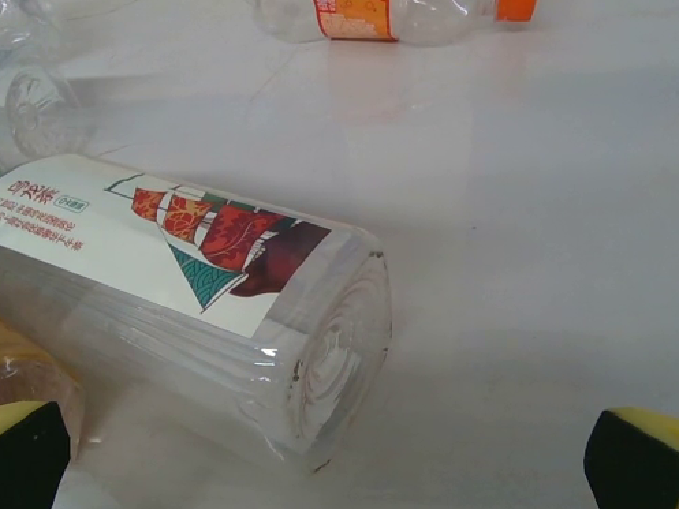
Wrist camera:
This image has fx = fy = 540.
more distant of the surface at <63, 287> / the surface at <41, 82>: The surface at <41, 82>
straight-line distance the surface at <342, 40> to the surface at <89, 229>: 21.2 cm
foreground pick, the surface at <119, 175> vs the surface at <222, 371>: The surface at <222, 371>
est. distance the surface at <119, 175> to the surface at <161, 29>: 23.1 cm
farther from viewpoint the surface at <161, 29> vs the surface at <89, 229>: The surface at <161, 29>
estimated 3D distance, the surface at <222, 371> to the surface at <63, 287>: 6.0 cm
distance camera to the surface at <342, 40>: 30.9 cm
